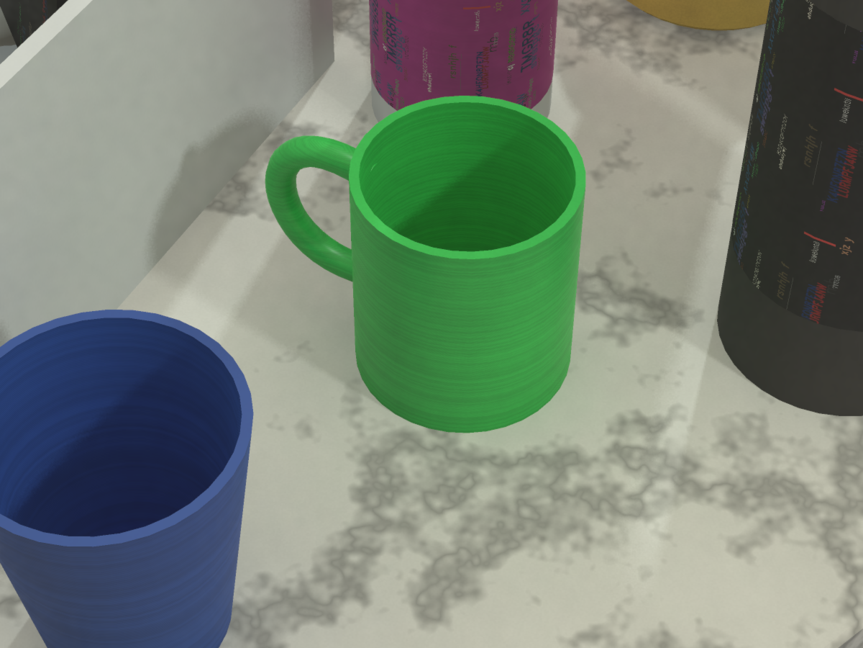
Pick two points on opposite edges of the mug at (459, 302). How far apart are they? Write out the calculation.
True size ≈ 10.4 cm
Edge pixels: (404, 107), (495, 428)
Size in pixels = √((495 - 404)² + (428 - 107)²) = 334 px
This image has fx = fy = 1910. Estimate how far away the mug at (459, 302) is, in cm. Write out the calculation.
Depth = focal length × true size / size in pixels = 1910 × 10.4 / 334 = 59.5 cm
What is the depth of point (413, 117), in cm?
58.6
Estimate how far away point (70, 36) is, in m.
0.550
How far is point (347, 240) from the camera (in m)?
0.657
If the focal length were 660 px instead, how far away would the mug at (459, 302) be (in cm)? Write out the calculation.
Depth = focal length × true size / size in pixels = 660 × 10.4 / 334 = 20.6 cm
